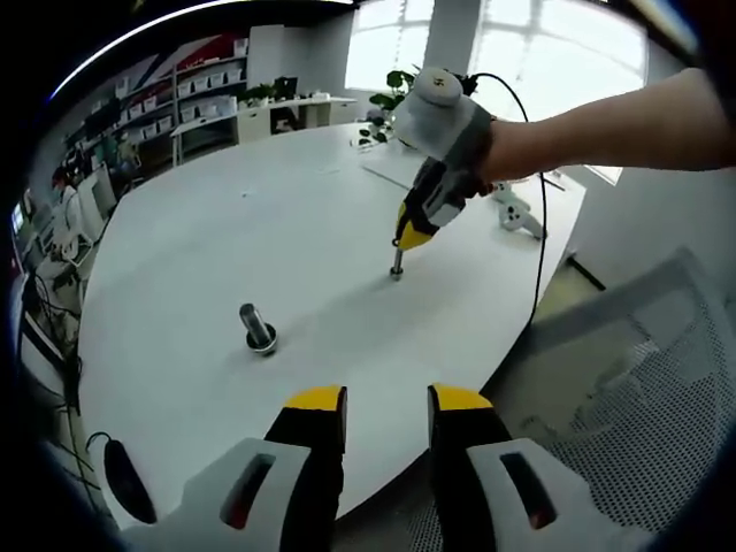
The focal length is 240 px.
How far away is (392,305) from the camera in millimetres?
316

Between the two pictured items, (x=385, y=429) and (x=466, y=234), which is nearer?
(x=385, y=429)

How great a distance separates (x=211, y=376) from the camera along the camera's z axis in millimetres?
210

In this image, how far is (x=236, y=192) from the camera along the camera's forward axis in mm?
494

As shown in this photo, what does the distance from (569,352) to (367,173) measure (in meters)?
1.571

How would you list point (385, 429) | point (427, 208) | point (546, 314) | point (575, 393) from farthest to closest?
point (546, 314) → point (575, 393) → point (427, 208) → point (385, 429)

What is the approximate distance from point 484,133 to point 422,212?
0.367 ft

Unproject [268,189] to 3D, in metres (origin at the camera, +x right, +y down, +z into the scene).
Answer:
(-0.274, -0.217, 0.510)

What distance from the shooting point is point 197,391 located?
7.60 inches

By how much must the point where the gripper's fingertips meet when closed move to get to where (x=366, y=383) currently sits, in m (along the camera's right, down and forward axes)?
(-0.015, 0.058, 0.115)

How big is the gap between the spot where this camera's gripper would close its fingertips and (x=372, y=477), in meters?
0.140

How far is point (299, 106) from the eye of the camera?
302.9 centimetres

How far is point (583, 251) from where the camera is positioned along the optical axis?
5.802ft

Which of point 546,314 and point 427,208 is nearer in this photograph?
point 427,208

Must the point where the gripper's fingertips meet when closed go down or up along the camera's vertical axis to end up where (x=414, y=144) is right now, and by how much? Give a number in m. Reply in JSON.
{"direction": "up", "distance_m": 0.165}

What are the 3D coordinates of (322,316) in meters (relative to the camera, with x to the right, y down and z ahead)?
(-0.074, 0.046, 0.291)

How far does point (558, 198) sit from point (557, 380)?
3.234ft

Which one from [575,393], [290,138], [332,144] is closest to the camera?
[332,144]

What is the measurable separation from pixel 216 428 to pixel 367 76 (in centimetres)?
430.7

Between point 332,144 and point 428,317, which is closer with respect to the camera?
point 428,317

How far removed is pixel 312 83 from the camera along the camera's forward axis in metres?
3.687

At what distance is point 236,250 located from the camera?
1.162ft

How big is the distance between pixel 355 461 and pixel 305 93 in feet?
13.990

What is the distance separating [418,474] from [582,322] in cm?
192.2

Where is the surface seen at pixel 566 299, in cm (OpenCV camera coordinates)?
(146.0, 15.8, 153.4)

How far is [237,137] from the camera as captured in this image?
2.160 m

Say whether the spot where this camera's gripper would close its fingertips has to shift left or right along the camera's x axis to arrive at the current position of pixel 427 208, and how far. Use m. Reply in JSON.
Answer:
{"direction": "right", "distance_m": 0.048}
